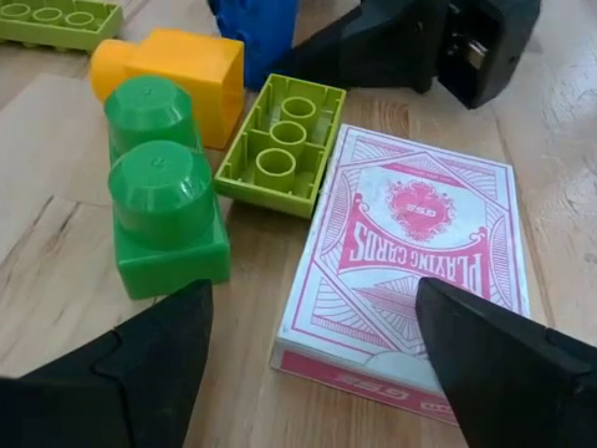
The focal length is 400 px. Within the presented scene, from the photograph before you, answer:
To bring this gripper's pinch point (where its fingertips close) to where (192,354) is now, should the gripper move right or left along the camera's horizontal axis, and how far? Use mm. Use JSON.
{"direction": "left", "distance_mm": 29}

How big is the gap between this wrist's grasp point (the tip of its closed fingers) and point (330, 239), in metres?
0.017

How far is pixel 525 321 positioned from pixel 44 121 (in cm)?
17.5

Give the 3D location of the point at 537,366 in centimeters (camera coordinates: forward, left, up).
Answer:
(6.5, -3.8, -2.3)

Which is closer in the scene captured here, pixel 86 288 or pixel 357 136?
pixel 86 288

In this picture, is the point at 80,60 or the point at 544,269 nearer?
the point at 544,269

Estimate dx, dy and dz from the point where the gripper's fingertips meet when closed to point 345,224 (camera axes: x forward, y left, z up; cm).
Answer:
(1.0, -0.8, 2.0)

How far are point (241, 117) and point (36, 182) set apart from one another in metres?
0.084

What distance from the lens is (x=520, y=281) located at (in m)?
0.115

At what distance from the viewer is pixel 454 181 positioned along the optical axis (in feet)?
0.451

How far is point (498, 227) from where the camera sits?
12.7 cm

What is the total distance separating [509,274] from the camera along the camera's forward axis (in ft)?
0.381

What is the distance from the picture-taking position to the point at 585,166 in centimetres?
17.7

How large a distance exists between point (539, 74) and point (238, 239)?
19.1 centimetres

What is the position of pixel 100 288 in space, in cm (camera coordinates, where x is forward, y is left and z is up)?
(11.7, 5.9, -1.9)

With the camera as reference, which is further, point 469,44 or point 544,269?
point 469,44

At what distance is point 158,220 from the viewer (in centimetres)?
10.1

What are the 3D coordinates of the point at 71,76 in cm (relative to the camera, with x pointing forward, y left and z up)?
(17.4, 10.1, 6.5)

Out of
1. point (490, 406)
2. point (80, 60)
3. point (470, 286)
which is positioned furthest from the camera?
point (80, 60)

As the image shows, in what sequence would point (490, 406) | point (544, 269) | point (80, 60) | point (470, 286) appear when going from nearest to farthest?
point (490, 406) < point (470, 286) < point (544, 269) < point (80, 60)

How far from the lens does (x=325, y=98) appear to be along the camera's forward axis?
0.517 feet

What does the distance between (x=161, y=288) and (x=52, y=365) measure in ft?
0.187

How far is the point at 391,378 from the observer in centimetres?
9.6

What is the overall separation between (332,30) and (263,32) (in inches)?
1.26

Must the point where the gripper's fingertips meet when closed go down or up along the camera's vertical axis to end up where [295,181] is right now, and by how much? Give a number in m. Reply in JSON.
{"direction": "up", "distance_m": 0.035}

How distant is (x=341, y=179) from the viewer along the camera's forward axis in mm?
131

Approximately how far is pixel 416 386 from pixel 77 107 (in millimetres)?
162
